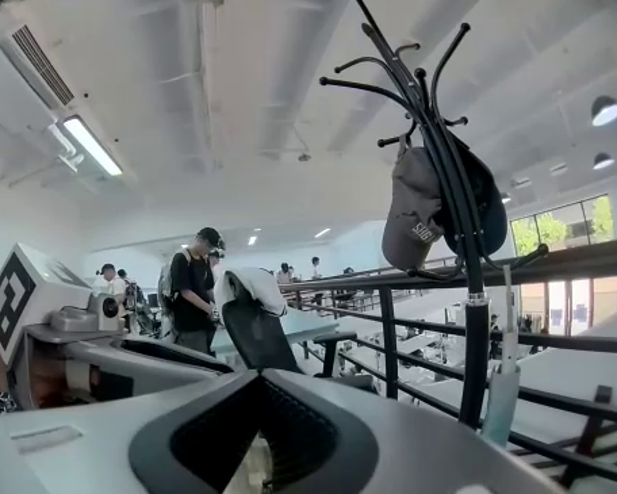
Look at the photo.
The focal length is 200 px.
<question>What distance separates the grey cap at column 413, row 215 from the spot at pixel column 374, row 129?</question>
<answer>~4.33 metres</answer>
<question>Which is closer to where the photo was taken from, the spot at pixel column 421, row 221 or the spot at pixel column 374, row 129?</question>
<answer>The spot at pixel column 421, row 221</answer>
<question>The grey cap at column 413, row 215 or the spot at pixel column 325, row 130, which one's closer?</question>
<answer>The grey cap at column 413, row 215</answer>
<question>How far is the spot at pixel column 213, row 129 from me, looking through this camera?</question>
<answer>~2.66 metres</answer>
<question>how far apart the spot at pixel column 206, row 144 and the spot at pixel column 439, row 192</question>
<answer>~3.53 metres</answer>
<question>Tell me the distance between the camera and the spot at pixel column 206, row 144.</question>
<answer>~2.93 metres</answer>
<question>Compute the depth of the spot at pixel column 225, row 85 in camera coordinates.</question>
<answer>~2.17 metres</answer>
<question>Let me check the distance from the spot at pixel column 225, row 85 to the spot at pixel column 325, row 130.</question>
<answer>~2.07 metres</answer>
